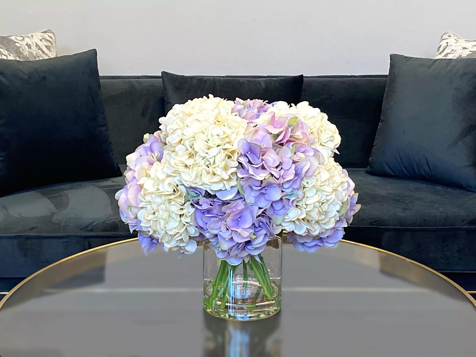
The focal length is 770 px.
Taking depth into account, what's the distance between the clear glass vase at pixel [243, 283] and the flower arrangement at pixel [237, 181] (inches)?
It's about 9.6 in.
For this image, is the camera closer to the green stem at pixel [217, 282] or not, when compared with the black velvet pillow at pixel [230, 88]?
yes
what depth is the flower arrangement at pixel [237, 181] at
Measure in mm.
It's about 1271 mm away.
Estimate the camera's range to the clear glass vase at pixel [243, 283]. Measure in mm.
The camera is 1421 mm from the clear glass vase at pixel [243, 283].
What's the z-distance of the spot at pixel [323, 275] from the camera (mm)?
Its depth is about 1630 mm.
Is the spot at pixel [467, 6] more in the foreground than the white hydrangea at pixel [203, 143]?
no
